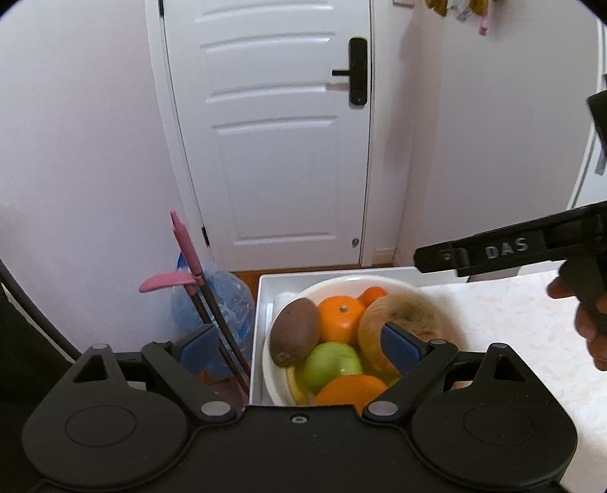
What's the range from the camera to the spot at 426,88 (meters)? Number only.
0.83

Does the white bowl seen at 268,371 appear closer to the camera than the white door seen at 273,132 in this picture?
Yes.

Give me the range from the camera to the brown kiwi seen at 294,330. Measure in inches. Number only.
9

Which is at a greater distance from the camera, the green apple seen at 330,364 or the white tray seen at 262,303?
white tray

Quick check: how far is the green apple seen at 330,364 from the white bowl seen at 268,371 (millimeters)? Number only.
56

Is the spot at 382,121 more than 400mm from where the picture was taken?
Yes.

